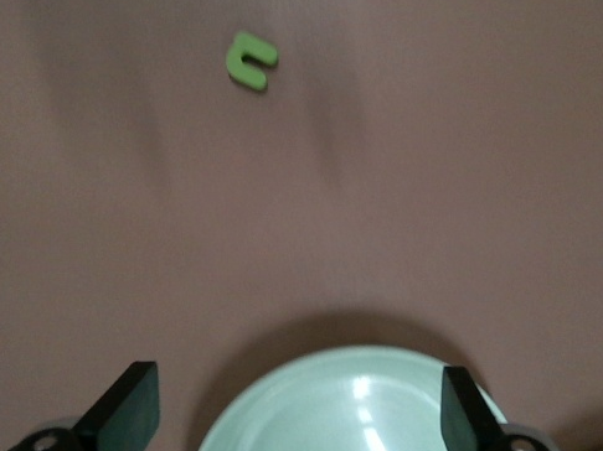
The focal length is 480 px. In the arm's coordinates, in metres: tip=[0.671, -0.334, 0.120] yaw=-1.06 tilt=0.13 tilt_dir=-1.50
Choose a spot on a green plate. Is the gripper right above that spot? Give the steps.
Green plate: pixel (343, 424)
Going straight down, the gripper lands at: (290, 282)
Offset right in the image ≈ 0.030 m
Offset up in the image ≈ -0.092 m
Image right, in the arm's axes = (cos(yaw), sin(yaw)) = (cos(-1.06), sin(-1.06)) = (0.489, -0.872)
Image up, in the arm's axes = (-sin(yaw), cos(yaw)) = (0.872, 0.489)
Move = offset right × image right + offset up × image up = 0.030 × (0.489, -0.872) + (-0.092) × (0.872, 0.489) = (-0.066, -0.071) m
Target = tip + move = (0.671, -0.334) + (-0.066, -0.071) = (0.605, -0.405) m
Length of the move = √((-0.066)² + (-0.071)²) = 0.097 m
Lined up (within 0.02 m)? 0.097 ≥ 0.02, so no
